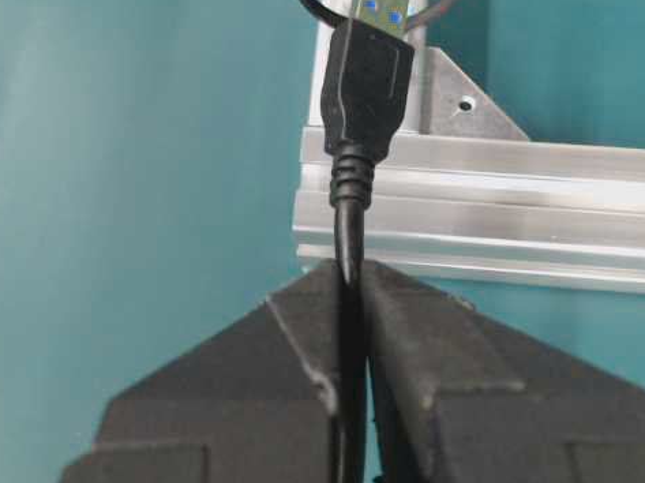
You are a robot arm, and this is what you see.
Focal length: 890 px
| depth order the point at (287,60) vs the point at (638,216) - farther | point at (287,60) |
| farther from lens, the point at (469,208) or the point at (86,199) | point at (86,199) |
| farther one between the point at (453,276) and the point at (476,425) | point at (453,276) |
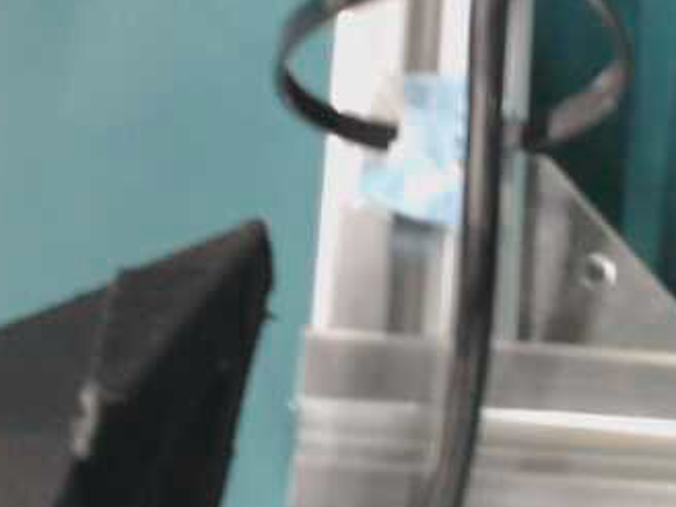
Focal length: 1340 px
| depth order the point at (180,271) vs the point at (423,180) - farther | point at (423,180) |
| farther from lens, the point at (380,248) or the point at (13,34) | point at (13,34) |
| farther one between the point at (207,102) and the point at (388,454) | point at (207,102) |
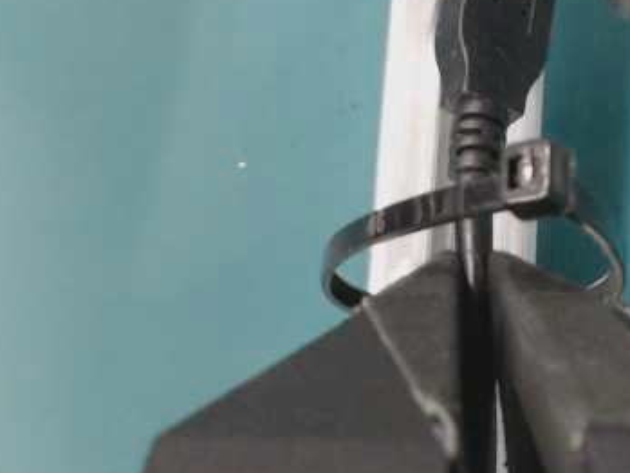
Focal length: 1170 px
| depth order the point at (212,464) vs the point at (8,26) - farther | point at (8,26) |
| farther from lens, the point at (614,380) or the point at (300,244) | point at (300,244) |
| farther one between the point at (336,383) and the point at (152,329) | point at (152,329) |
